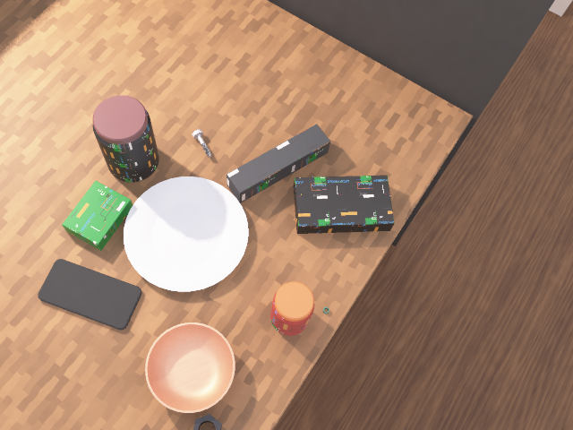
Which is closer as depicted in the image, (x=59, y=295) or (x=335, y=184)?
(x=59, y=295)

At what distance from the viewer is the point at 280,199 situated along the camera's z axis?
107.2 centimetres

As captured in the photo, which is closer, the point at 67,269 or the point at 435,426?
the point at 67,269

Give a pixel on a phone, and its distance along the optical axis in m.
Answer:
(89, 294), 0.974 m

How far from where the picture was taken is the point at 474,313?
173.3 cm

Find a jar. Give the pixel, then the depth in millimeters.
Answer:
(292,308), 895 millimeters

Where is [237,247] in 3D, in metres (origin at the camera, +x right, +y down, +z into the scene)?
(-0.080, 0.053, 1.018)

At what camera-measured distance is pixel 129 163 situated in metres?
1.00

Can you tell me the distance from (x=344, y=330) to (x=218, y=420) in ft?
2.66

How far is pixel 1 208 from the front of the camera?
40.54 inches

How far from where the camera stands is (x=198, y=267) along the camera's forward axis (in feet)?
3.31

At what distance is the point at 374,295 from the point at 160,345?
90.8 cm

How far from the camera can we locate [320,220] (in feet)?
3.36

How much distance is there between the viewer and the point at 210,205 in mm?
1051

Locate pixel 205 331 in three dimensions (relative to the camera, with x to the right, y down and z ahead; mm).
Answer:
(-123, 176, 949)

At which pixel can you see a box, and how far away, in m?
(98, 215), 1.007 m

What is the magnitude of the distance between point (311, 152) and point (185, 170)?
21.9 centimetres

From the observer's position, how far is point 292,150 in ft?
3.49

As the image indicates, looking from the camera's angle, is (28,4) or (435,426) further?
(435,426)

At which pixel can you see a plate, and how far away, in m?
(185, 234), 1.030 m

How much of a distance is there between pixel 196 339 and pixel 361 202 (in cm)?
34.9
